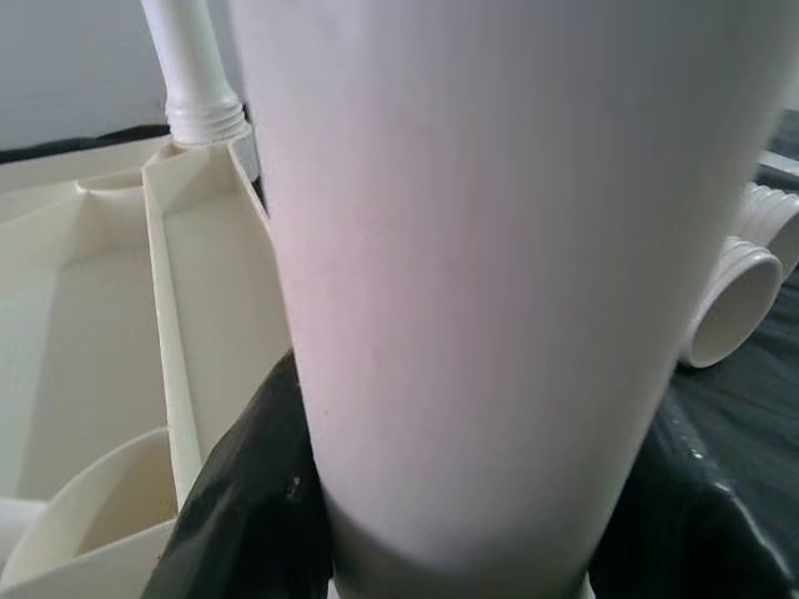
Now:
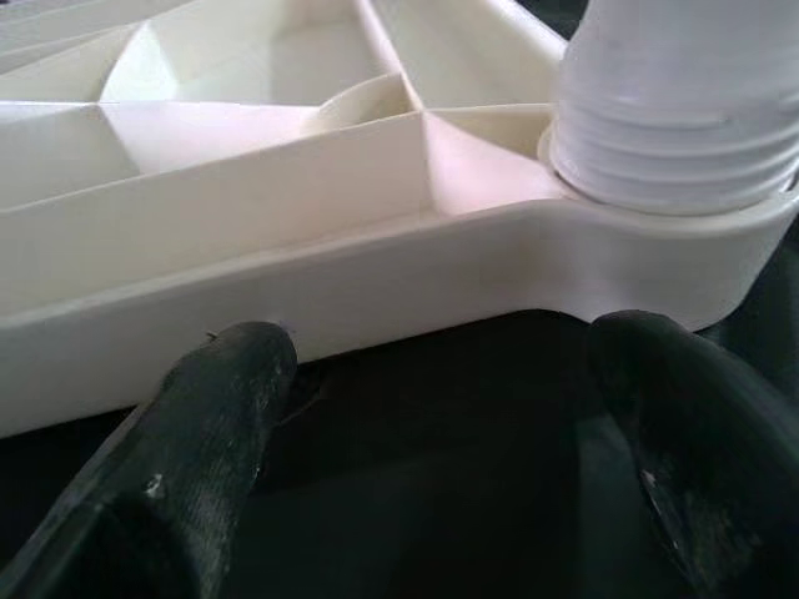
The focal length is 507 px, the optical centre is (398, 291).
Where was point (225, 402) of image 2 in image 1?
on the gripper
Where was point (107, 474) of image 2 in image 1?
on the gripper
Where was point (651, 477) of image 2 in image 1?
on the gripper
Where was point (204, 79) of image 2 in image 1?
out of view
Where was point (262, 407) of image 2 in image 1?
on the gripper
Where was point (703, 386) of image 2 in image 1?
on the gripper
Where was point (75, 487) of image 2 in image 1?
on the gripper
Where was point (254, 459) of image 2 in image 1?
on the gripper
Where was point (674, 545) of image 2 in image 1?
on the gripper
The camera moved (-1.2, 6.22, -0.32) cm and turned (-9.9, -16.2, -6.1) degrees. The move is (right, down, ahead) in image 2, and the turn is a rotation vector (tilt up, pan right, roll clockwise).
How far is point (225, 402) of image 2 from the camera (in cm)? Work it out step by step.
Same point in image 1: it moves with the camera, so can't triangulate
Depth by eye: about 7.0 cm
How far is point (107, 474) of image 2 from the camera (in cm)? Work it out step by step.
Same point in image 1: it moves with the camera, so can't triangulate
Depth by eye: about 5.6 cm
